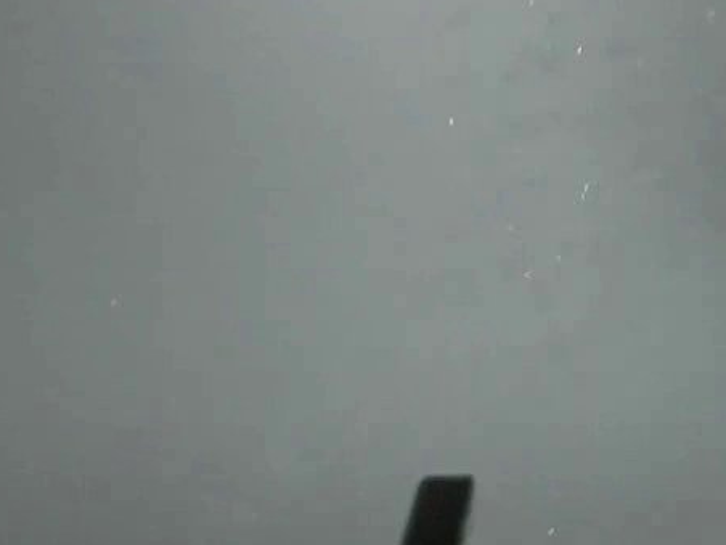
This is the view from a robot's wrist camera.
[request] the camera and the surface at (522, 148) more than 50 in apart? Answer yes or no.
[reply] no
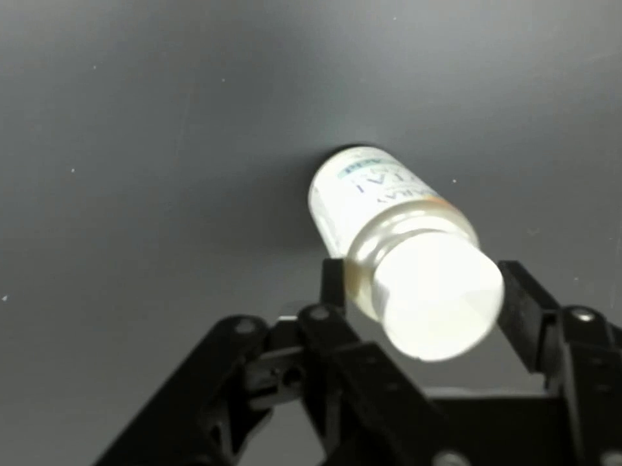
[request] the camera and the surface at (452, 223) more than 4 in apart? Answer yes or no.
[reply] yes
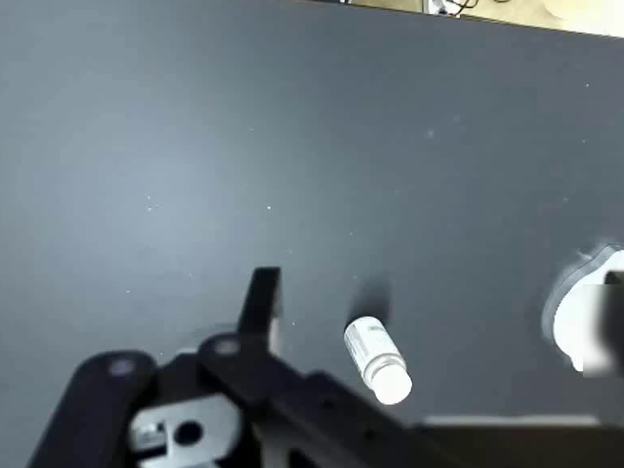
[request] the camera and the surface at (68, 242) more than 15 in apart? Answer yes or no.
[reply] yes
